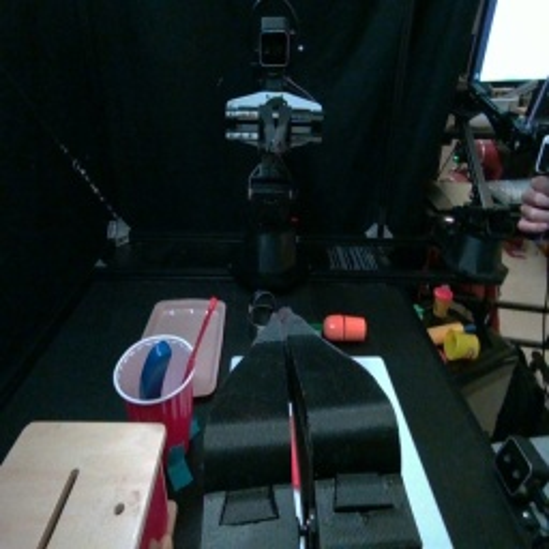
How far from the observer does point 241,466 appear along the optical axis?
0.070 meters

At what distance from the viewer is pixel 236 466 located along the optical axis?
0.070m

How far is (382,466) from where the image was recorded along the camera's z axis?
2.78 inches

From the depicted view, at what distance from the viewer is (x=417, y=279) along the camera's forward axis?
0.732 metres

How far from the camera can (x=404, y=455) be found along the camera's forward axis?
2.78 inches

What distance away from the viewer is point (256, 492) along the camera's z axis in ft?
0.229

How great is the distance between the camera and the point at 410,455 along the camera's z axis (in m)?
0.071
